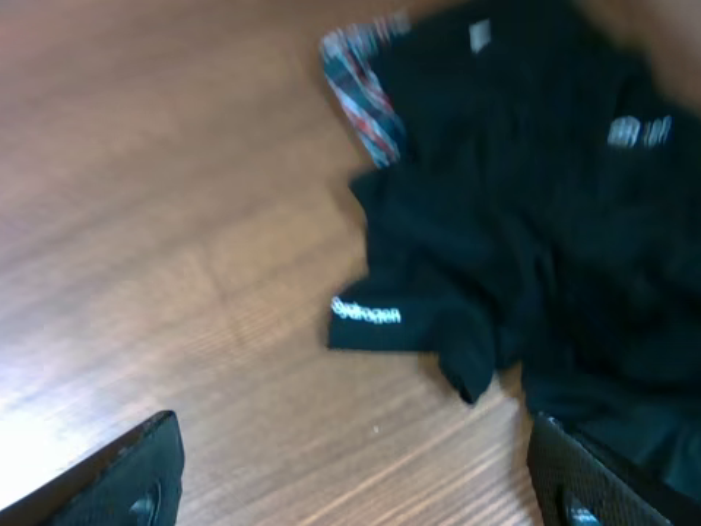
From the viewpoint of this photo, pixel 450,466 is 0.340 m away.
In the real scene, pixel 592,66 and pixel 232,460 are separated by 0.438 m, point to point.
Behind pixel 676,468, at a greater camera distance, sits pixel 650,124, by 0.078 m.
From the camera, pixel 592,66 is more distant than pixel 232,460 by 0.070 m.
In this image, the depth of pixel 44,225 is roughly 0.380 m.
